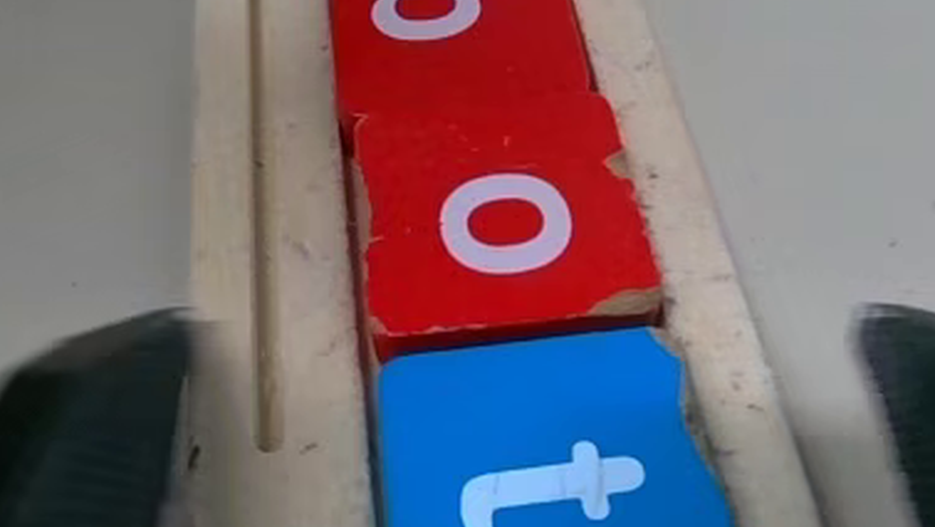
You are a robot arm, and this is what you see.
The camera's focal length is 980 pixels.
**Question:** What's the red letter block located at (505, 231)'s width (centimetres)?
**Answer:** Something like 3.0 cm.

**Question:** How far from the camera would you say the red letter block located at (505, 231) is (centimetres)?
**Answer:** Around 10.4 cm.

